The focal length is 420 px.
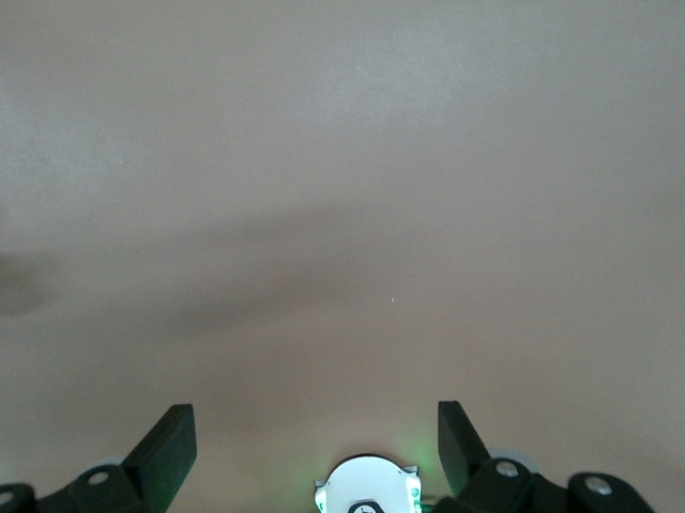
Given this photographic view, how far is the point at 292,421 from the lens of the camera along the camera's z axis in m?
0.696

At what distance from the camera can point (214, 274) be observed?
62.5 centimetres

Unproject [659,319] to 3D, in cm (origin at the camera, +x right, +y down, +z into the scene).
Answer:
(49.3, 9.6, 64.3)

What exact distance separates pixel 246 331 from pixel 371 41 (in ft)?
1.499

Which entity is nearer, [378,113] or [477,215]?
[378,113]

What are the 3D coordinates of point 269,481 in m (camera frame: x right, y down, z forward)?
(-0.135, 0.398, 0.731)

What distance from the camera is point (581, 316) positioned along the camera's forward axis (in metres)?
0.643

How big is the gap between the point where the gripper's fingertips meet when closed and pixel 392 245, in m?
0.463

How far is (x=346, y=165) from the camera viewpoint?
22.92 inches

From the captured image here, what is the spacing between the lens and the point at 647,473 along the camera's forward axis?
2.369 feet

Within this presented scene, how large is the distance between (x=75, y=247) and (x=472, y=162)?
59.4 cm

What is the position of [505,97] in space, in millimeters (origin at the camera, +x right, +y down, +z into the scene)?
(217, -217, 556)

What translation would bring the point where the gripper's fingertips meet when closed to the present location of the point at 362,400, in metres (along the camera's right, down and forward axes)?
(0.039, 0.176, 0.521)

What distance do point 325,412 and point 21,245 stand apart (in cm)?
53.4

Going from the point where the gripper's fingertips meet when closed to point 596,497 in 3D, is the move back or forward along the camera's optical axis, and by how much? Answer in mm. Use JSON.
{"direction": "back", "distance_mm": 73}

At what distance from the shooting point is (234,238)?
611 mm

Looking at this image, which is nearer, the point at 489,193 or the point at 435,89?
the point at 435,89

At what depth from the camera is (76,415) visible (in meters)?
0.691

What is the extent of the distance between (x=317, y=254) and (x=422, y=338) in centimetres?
21.2

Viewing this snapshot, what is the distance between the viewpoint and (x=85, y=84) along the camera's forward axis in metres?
0.553

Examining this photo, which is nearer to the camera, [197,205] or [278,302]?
[197,205]

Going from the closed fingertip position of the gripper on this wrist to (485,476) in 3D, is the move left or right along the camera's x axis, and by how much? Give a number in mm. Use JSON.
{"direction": "right", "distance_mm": 46}

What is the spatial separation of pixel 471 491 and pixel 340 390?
607 millimetres

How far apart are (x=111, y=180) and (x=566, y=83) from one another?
2.110 feet

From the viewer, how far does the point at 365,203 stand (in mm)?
597
